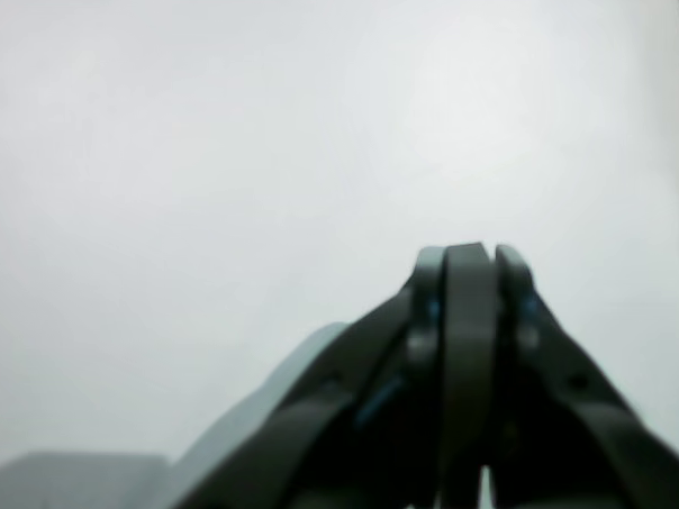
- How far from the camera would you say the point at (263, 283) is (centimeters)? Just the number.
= 17.3
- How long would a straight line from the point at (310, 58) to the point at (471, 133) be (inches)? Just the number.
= 1.9
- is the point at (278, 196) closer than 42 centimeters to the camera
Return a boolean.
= true
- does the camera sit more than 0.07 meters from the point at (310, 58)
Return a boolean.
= true
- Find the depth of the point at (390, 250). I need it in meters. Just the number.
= 0.175
